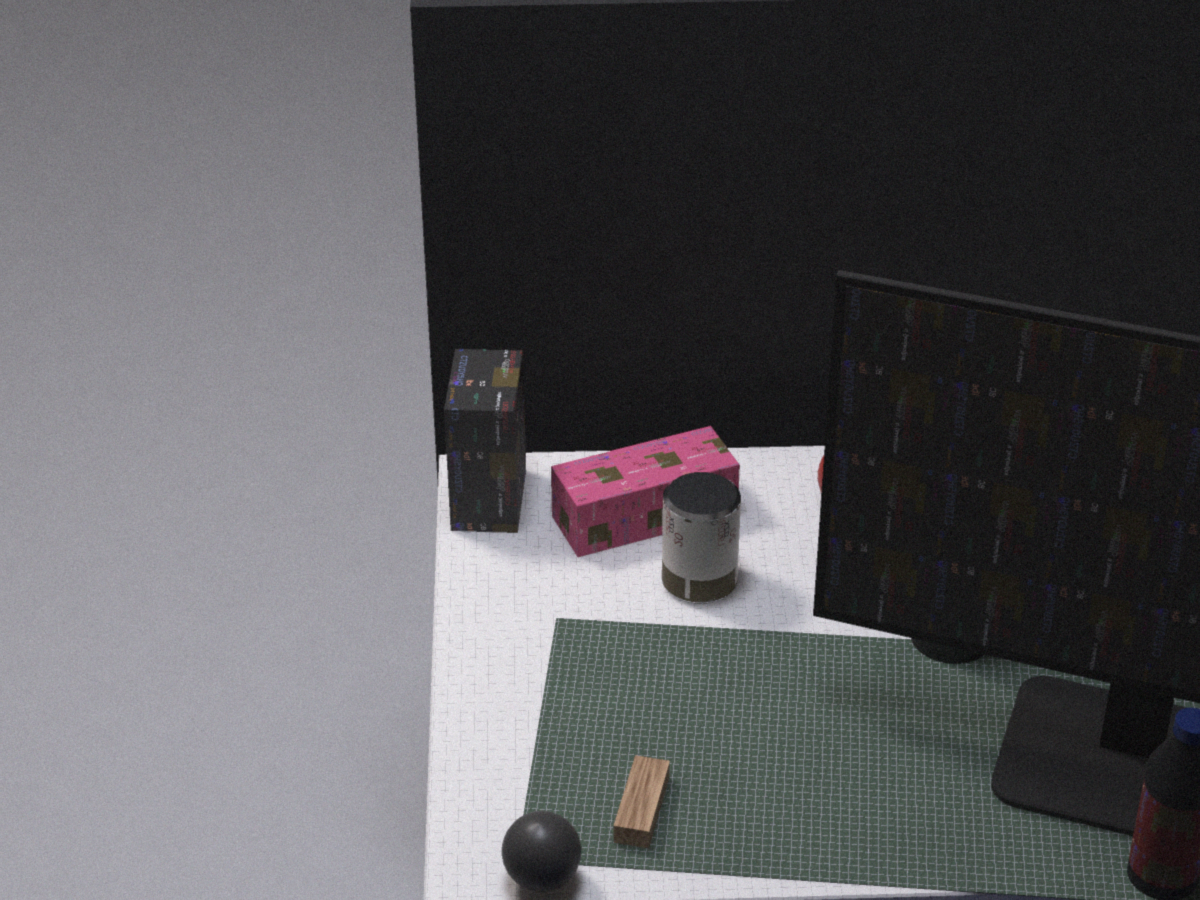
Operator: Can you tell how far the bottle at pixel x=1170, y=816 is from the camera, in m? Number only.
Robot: 1.87
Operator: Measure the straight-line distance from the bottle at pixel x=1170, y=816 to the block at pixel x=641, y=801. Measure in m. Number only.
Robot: 0.44
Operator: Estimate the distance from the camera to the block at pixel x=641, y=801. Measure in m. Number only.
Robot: 1.99
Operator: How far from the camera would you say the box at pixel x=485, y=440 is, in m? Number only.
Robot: 2.25
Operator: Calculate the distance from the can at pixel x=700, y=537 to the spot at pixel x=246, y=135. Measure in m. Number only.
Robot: 2.83
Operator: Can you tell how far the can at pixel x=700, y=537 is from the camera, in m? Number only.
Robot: 2.18
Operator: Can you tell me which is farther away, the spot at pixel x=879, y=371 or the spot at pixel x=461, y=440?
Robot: spot at pixel x=461, y=440
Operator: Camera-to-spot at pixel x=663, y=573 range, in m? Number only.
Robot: 2.24
